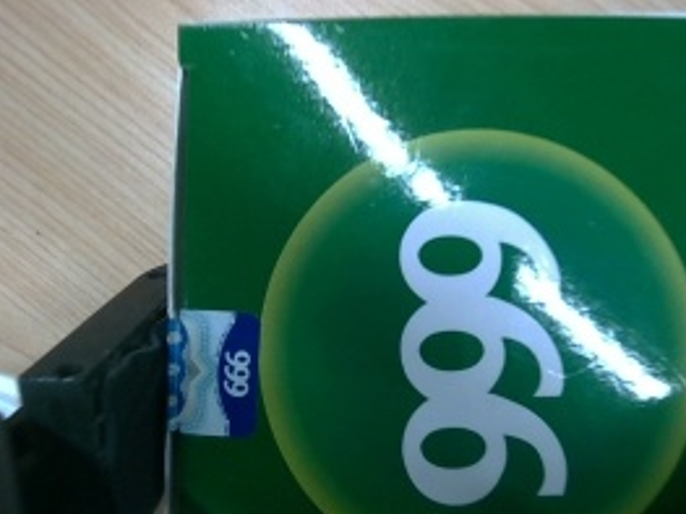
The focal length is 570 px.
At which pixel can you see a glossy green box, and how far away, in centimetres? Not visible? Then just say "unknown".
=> 457,230, 7.2 centimeters
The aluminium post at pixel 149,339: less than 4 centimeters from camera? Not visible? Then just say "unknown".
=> unknown
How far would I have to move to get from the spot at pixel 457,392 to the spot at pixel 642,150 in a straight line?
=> About 4.0 centimeters
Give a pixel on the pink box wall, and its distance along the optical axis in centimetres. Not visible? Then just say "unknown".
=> unknown
